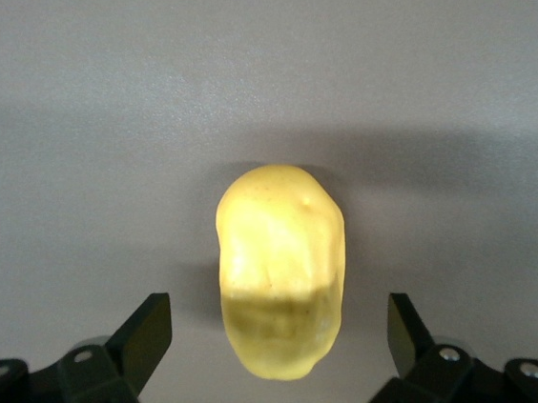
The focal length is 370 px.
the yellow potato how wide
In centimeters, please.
5.0
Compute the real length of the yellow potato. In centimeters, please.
8.8
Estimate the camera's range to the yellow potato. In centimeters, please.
14.1
